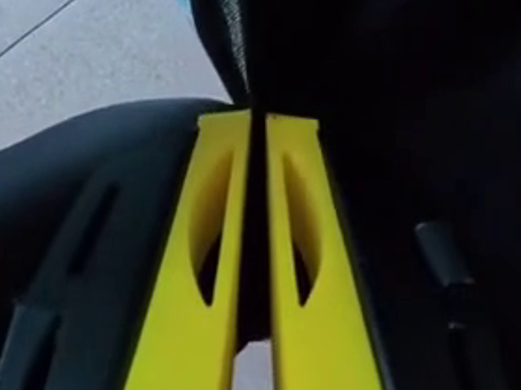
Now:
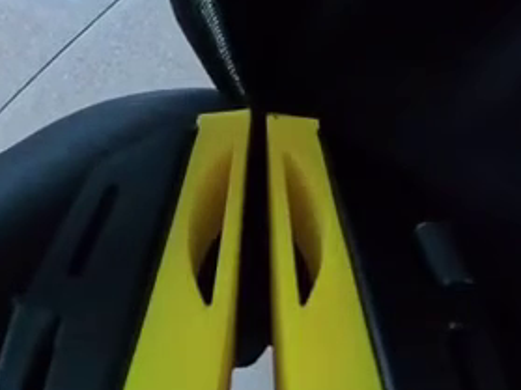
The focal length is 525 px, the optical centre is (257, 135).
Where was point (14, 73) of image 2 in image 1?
out of view
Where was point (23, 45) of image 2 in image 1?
out of view
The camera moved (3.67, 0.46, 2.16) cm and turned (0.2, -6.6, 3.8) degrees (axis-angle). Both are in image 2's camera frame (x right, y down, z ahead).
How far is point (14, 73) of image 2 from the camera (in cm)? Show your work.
Same point in image 1: out of view, so can't triangulate
Depth ≈ 129.0 cm
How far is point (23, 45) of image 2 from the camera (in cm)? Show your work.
Same point in image 1: out of view, so can't triangulate
Depth ≈ 128.5 cm
